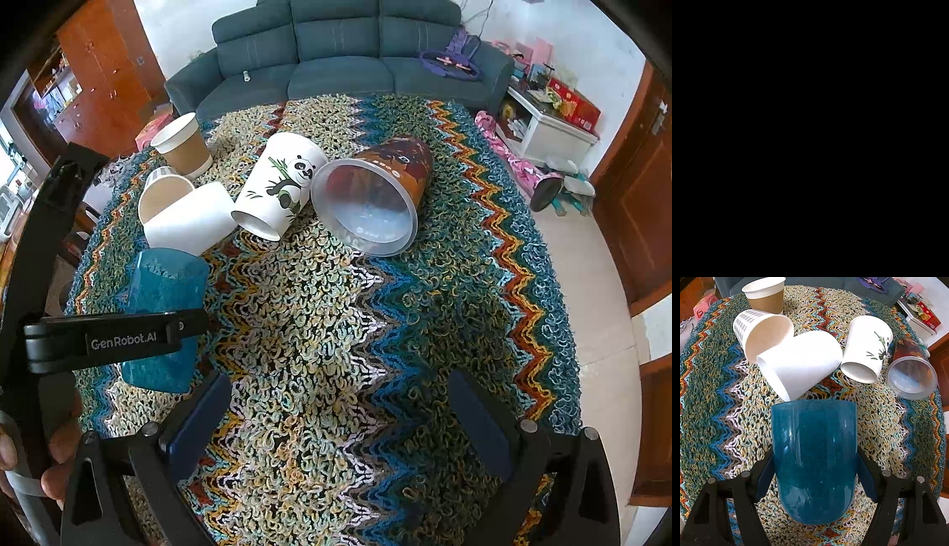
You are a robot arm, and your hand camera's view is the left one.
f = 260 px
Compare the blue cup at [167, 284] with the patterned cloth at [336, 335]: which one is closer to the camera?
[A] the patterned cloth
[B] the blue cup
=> B
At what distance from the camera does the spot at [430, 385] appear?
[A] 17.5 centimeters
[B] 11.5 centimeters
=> A
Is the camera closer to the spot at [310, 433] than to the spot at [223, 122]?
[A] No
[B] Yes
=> B
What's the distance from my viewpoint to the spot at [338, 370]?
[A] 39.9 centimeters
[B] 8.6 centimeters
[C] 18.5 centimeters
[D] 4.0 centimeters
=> C
